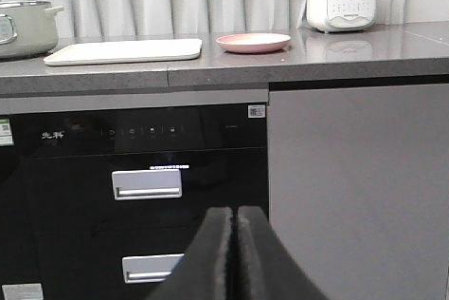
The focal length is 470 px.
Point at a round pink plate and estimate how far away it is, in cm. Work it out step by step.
Location: (278, 42)
Edge pixels: (218, 43), (287, 43)
Apparent size = 287 − 218 = 69 px
True size ≈ 17.5 cm
Distance = focal length × true size / apparent size = 470 × 17.5 / 69 = 119.2 cm
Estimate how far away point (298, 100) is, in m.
1.07
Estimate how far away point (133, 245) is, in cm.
119.4
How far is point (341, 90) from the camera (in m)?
1.06
